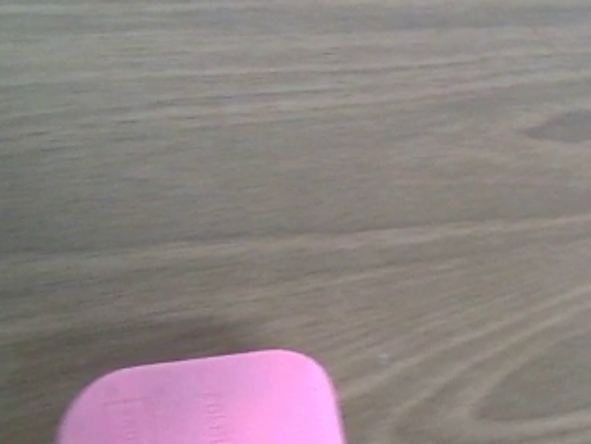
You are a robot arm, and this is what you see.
distance from camera to the spot at pixel (55,276) ... 0.161 m
distance from camera to the spot at pixel (501,121) ... 0.219 m
distance from camera to the spot at pixel (131,378) ... 0.140 m
distance from camera to the spot at pixel (161,297) ... 0.167 m
distance from camera to the spot at pixel (29,74) ... 0.177 m
